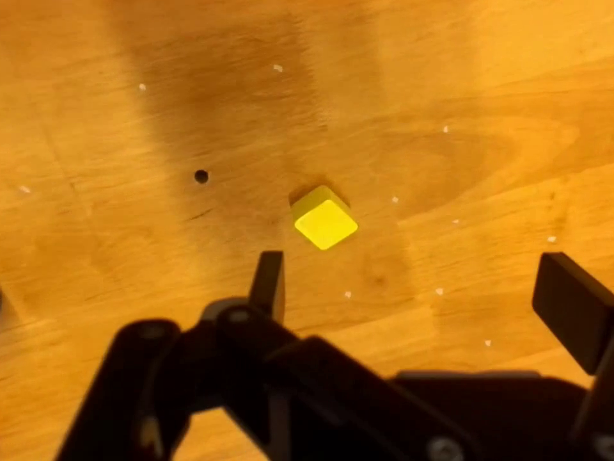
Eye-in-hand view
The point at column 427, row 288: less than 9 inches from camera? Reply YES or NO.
NO
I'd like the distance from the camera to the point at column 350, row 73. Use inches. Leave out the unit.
11.4
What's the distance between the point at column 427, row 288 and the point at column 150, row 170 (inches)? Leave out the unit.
8.2
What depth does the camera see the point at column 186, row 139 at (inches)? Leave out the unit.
11.6
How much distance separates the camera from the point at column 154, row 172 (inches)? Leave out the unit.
11.8
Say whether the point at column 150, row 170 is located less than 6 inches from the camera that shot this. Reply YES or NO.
NO
